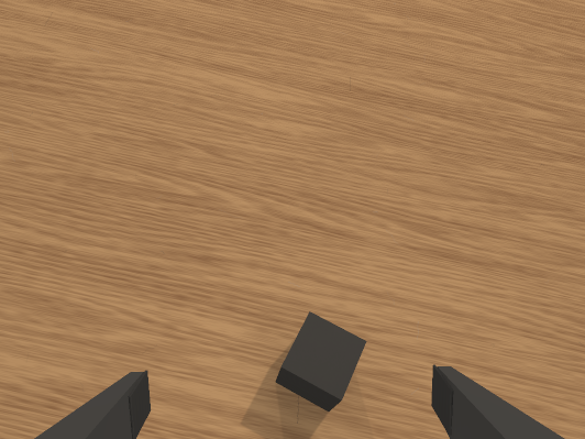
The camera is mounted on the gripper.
Which sits closer to the camera, the block at column 321, row 362 or the surface at column 436, row 355, in this frame?

block at column 321, row 362

Guess how far the surface at column 110, row 269 is from the lens. (Unit: millimetres) Leave out the unit.

243

Report the depth value at the surface at column 415, row 409. (Unit: millimetres) Leave out the unit.

222

Is the camera more than 200 millimeters away from the surface at column 167, row 178?

Yes

Can you see whether the surface at column 545, row 252 or the surface at column 218, row 344 is farther from the camera?

surface at column 545, row 252

If you measured straight from the surface at column 400, row 310 to the block at column 321, row 362 with a ruler, what would you get? (Unit: millimetres) Leave out the unit.

73

distance from the surface at column 218, row 344 to the surface at column 545, row 252? (Unit: millimetres) Leave out the unit.

218

From where this photo was taken, how far away is the surface at column 400, row 310? (Unit: millimetres) Leave out the unit.

251

